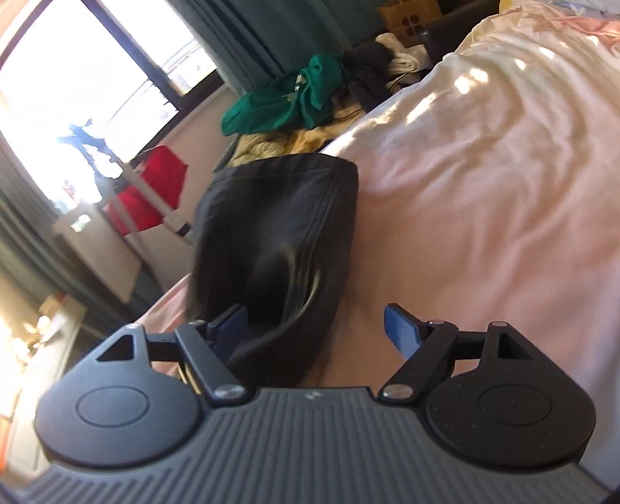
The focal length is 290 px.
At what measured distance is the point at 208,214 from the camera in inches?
11.55

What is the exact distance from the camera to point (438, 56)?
0.756 meters

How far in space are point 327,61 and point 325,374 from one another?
3.458ft

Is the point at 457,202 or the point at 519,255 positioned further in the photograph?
the point at 457,202

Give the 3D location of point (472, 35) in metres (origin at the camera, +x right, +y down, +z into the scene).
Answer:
(0.325, -0.425, 0.416)

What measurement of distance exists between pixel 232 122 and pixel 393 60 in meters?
0.707

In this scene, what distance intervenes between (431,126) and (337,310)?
0.230 m

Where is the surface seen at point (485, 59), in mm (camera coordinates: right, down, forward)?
(260, -280, 320)

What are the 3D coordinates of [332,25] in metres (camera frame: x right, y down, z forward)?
(0.084, -1.079, 1.149)

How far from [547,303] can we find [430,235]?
109 millimetres

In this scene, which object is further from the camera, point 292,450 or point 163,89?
point 163,89

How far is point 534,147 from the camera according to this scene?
7.97 inches

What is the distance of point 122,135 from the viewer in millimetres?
1282

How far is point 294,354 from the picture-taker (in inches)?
6.94

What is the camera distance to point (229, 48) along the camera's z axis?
1075 mm

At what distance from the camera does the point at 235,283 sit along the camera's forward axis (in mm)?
248

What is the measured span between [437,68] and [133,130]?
61.69 inches

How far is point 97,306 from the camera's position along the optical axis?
1.338 meters

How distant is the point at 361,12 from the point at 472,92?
135.8 cm

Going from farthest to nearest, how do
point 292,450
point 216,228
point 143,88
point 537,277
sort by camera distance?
point 143,88
point 216,228
point 537,277
point 292,450

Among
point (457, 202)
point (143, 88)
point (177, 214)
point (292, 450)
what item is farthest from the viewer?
point (143, 88)

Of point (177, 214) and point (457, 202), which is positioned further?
point (177, 214)

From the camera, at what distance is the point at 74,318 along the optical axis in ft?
3.761
